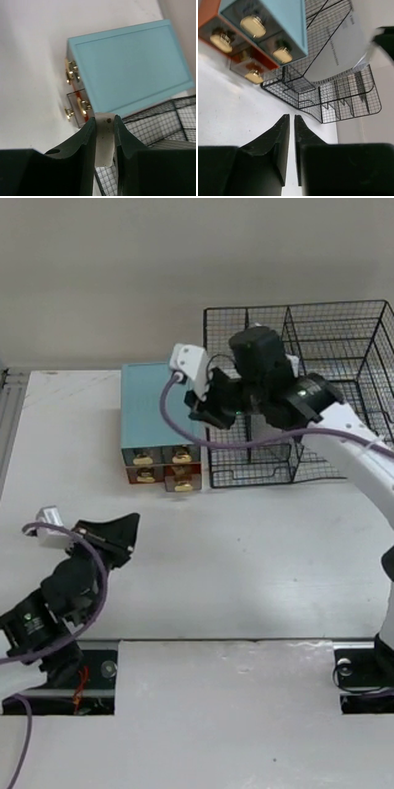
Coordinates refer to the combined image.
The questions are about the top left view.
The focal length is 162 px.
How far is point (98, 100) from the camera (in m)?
0.284
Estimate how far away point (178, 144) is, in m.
0.398
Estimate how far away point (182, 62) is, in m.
0.351
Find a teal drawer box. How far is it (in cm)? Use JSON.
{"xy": [127, 69], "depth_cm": 31.0}
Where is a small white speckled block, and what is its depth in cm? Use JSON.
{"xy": [104, 140], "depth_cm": 14.4}
